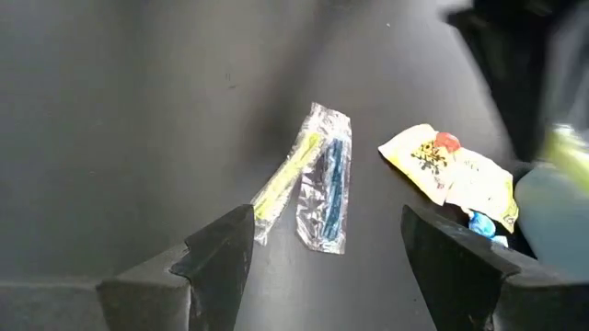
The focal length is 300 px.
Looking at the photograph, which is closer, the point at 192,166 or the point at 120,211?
the point at 120,211

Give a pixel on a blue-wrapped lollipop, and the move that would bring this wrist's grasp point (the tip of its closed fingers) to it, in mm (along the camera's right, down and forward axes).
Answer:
(483,223), offset (158, 34, 161)

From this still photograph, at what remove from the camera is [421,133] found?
0.265 metres

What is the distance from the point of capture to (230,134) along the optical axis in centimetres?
22.0

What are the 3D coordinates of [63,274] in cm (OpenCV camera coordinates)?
(-12.8, 5.9, 16.0)

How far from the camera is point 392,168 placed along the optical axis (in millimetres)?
266

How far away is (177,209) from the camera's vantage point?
0.626 ft

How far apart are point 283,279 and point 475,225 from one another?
7.42 inches

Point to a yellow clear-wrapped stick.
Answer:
(286,185)

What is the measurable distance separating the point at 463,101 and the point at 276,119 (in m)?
0.228

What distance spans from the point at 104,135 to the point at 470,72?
385 millimetres

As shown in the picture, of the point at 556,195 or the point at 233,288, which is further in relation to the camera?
the point at 556,195

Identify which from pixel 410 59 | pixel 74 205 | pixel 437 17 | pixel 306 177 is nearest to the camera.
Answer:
pixel 74 205

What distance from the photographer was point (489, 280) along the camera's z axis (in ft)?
0.209

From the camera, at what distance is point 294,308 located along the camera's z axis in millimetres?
198

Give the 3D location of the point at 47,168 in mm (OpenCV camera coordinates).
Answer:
(-147, 1, 173)

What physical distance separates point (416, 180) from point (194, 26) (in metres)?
0.228

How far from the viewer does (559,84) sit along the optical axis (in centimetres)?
11.9

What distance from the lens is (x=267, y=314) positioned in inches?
7.52
